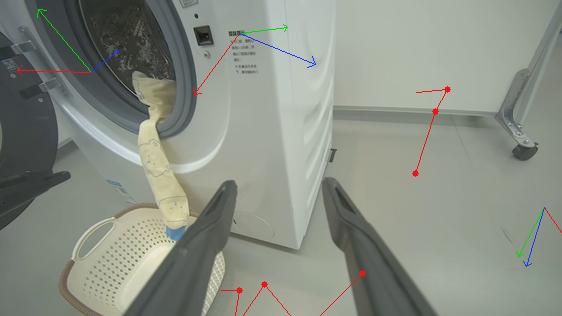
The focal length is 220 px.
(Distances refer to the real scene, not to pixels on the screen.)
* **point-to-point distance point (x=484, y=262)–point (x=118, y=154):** 855 millimeters
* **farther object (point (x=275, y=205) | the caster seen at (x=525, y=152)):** The caster seen at (x=525, y=152)
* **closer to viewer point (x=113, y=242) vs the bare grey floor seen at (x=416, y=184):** Point (x=113, y=242)
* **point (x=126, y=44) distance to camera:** 514 millimeters
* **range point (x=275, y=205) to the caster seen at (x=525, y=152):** 810 millimeters
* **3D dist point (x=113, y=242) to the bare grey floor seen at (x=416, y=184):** 819 millimeters
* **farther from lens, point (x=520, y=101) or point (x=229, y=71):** Point (x=520, y=101)
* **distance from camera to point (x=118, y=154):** 497 millimeters
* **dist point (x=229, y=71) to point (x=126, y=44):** 437 millimeters
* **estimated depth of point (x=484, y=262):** 458 millimeters
